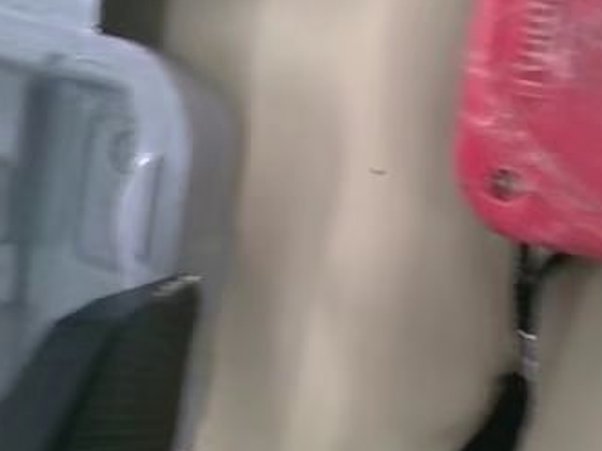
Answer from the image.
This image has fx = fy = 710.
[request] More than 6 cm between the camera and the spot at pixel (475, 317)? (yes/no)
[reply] yes
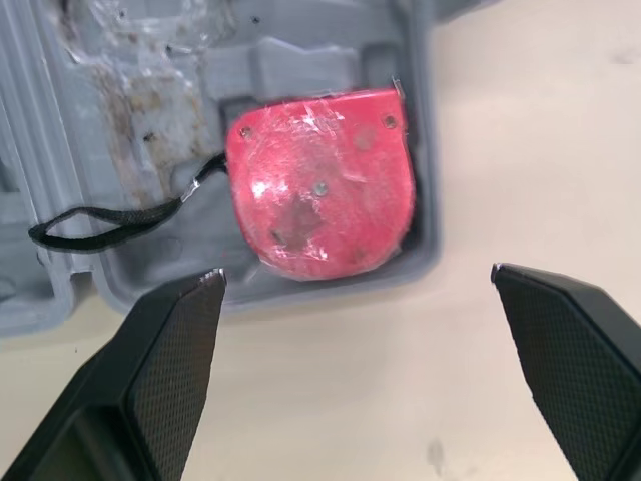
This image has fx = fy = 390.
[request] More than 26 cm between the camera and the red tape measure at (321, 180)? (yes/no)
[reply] no
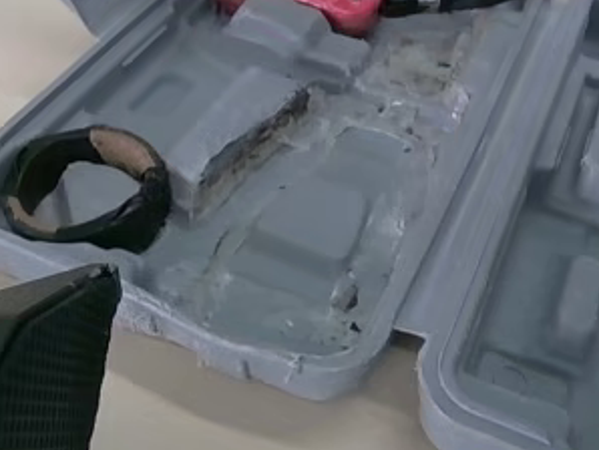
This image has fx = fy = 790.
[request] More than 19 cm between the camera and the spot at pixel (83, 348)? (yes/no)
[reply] no
